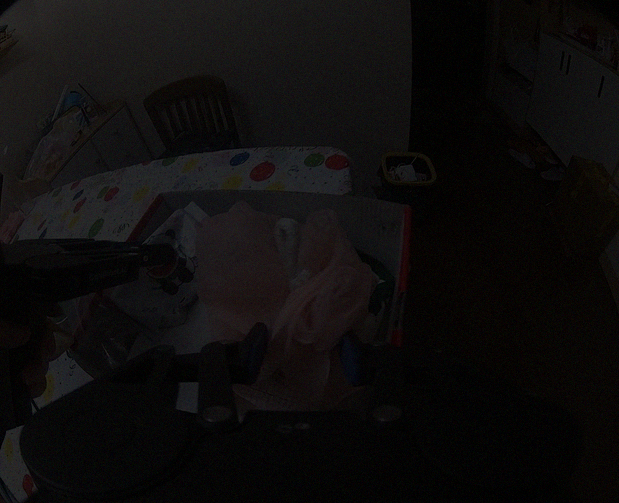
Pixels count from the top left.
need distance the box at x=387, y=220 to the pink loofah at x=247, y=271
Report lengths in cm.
About 16.4cm.

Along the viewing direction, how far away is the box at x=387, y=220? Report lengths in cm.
Depth: 25.5cm.

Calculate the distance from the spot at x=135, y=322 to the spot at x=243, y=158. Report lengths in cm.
Roughly 37.5cm in a straight line.

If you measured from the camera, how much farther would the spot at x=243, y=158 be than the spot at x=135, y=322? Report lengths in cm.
The spot at x=243, y=158 is farther by 27.2cm.

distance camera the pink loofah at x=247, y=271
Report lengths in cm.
The depth is 13.7cm.

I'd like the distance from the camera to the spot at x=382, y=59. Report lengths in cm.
Close to 87.9cm.

